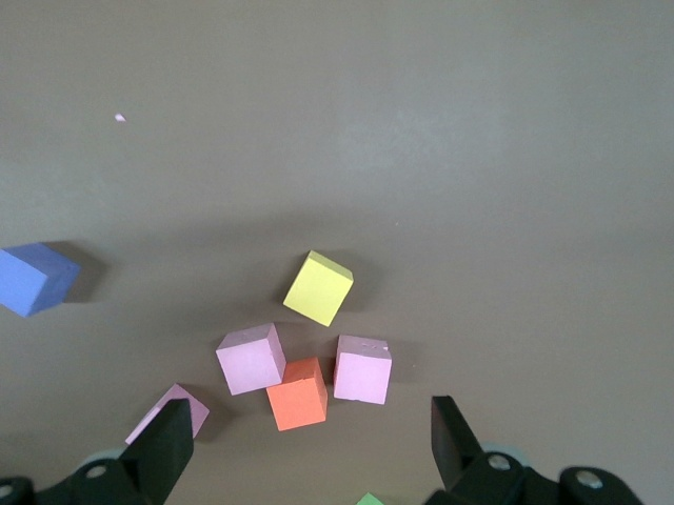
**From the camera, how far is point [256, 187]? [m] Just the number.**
0.500

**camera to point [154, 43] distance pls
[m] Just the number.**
0.471

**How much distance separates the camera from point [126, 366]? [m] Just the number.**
0.541

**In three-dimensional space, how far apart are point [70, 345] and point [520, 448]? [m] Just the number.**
0.629

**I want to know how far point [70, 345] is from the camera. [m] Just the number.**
0.535

